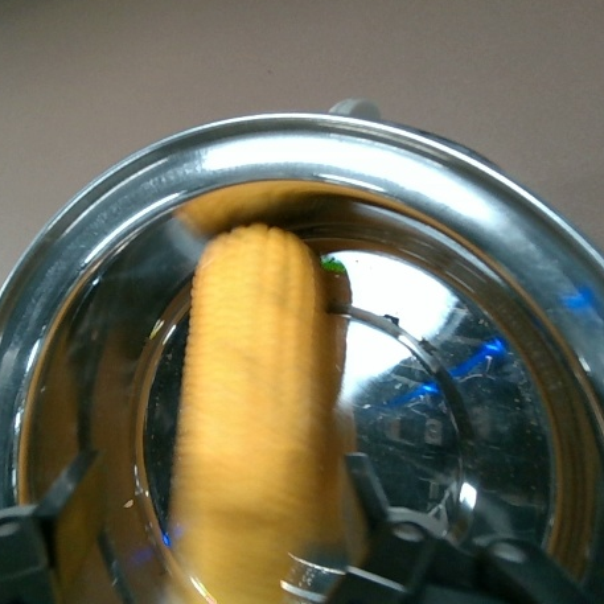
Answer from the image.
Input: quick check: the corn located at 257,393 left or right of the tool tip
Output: Should be right.
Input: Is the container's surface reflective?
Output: Yes, it shows bright reflections.
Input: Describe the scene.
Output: A yellow ear of corn, partly blurred, is in or just above a shiny, round metal container. Dark gripper fingers reach in from the bottom of the view. The container rests on a plain brownish surface.
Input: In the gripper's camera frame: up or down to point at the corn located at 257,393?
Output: Go up.
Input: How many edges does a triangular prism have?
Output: A triangular prism has nine edges.
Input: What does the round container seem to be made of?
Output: It seems to be made of polished metal.
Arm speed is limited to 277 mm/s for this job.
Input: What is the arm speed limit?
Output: The arm speed limit is 277 mm/s.
